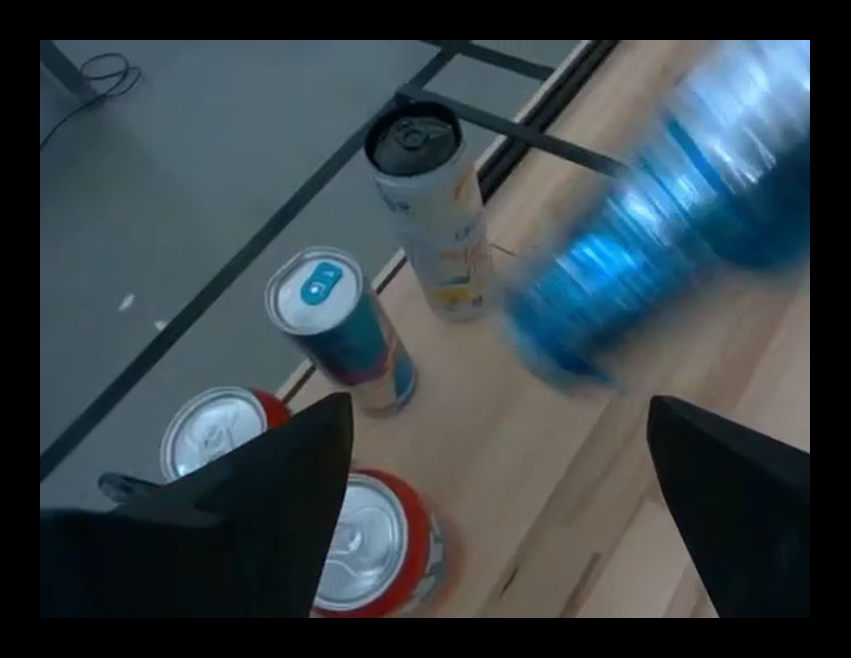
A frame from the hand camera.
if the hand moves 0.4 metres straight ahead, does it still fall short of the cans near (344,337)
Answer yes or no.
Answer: No
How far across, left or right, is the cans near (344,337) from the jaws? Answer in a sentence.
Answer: The left/right gap between the gripper fingers and the cans near (344,337) measures 0.074 metres left.
